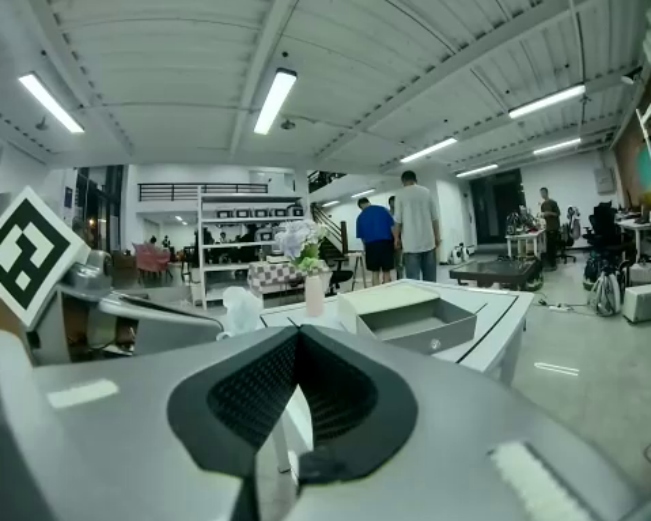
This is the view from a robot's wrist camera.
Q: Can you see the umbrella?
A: no
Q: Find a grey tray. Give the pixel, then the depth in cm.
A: column 417, row 323, 51 cm
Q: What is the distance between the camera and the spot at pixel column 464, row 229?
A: 509 cm
